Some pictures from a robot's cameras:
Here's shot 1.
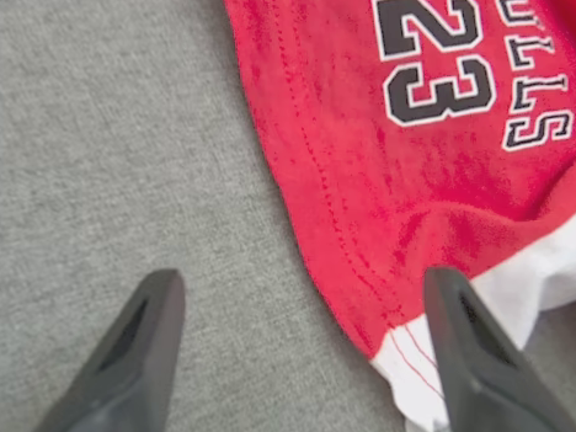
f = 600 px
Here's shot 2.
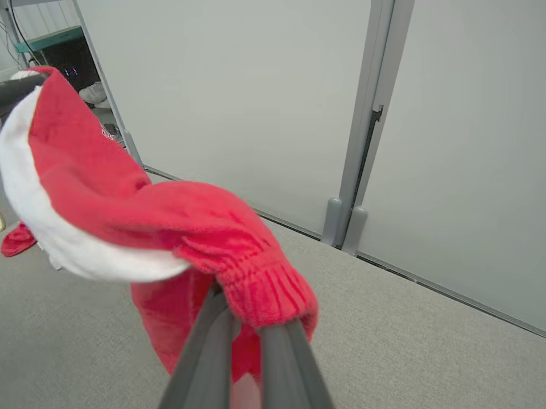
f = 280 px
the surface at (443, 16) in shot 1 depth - 16.9 centimeters.
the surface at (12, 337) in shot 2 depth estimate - 35.4 centimeters.
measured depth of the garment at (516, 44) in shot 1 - 17.3 centimeters.
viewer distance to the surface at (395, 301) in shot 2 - 41.7 centimeters.
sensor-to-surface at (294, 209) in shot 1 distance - 15.8 centimeters.
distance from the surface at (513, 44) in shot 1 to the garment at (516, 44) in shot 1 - 0.1 centimeters.
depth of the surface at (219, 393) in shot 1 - 13.4 centimeters.
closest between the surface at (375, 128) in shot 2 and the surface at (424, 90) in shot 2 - The surface at (424, 90) in shot 2.
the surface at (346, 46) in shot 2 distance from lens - 58.9 centimeters.
